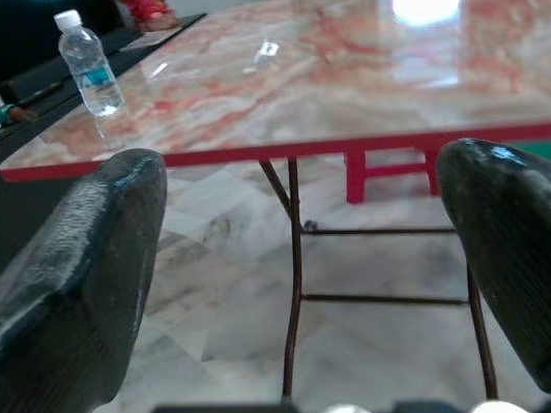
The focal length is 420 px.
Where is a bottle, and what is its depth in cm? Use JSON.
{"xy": [80, 47], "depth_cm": 54.2}
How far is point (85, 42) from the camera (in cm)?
54.5
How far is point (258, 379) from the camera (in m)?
0.969
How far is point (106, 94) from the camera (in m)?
0.579
